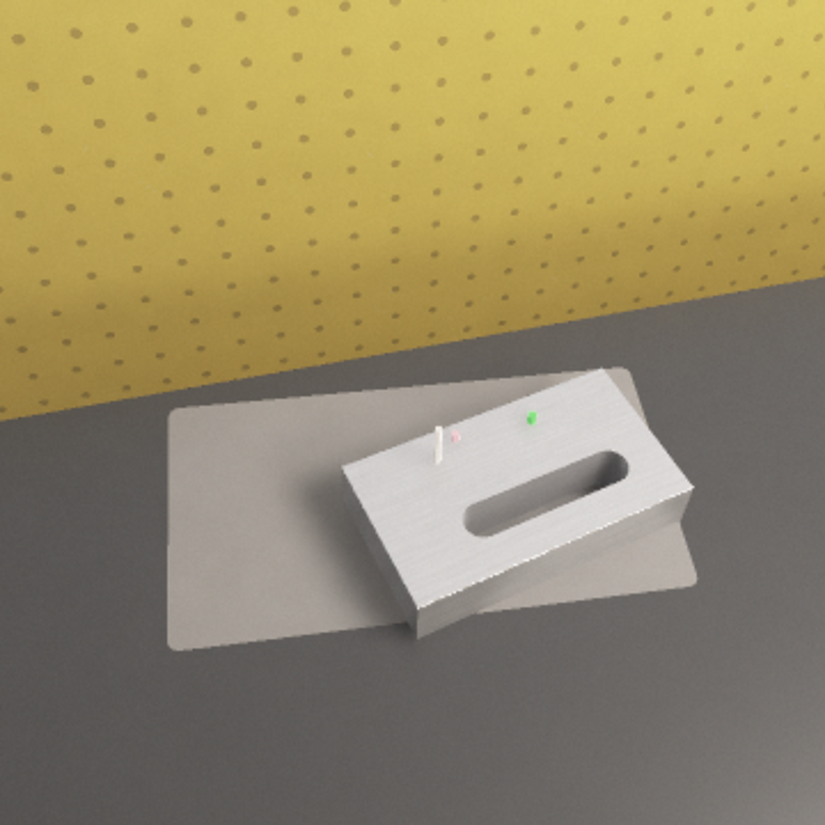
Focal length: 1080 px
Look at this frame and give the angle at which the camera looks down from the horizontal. Roughly 52 degrees
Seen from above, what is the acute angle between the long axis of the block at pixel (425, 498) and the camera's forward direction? Roughly 63 degrees
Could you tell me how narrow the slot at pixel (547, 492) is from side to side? Roughly 0.03 metres
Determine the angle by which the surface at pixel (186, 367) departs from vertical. Roughly 0 degrees
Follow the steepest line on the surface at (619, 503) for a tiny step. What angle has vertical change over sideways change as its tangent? Roughly 1 degree
